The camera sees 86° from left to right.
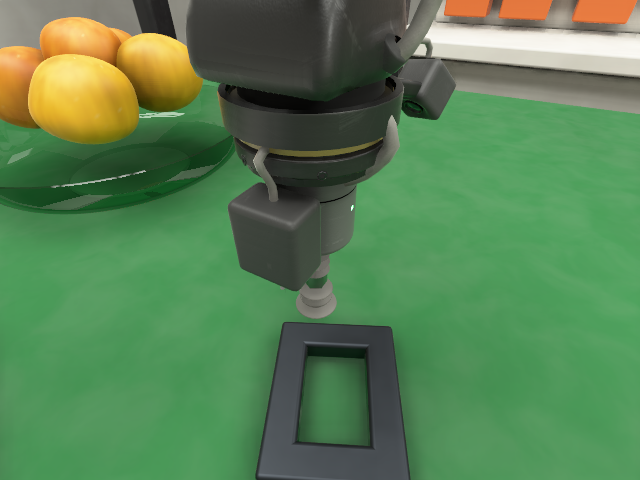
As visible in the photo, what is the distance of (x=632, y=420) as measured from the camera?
20.8 cm

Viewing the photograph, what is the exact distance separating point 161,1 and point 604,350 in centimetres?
208.9

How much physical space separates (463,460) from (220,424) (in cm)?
14.3

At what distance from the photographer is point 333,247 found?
0.519ft

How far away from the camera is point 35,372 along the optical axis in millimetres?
237

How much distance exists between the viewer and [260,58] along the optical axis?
0.097 metres

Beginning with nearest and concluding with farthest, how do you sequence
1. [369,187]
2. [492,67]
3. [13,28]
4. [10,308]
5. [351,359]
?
[351,359], [10,308], [369,187], [492,67], [13,28]

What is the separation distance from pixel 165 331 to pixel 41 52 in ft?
1.129

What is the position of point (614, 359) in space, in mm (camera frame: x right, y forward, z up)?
(207, 240, -84)

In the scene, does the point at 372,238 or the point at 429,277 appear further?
the point at 372,238

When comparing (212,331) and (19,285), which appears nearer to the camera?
(212,331)

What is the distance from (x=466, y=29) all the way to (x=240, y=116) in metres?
1.763

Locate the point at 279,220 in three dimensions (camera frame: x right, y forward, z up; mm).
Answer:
(-15, 122, 7)

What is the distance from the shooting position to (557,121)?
0.598 meters

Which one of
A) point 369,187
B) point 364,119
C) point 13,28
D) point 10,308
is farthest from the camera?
point 13,28

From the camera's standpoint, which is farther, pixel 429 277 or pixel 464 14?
pixel 464 14

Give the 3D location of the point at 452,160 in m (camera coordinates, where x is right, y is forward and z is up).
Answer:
(0.188, 0.484, 0.113)

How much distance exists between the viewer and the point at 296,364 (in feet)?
0.729

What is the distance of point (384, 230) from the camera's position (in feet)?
1.178

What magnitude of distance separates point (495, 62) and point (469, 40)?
13.8 cm

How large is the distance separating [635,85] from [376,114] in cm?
155.7

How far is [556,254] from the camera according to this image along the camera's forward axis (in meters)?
0.327

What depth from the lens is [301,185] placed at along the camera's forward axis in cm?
12.5
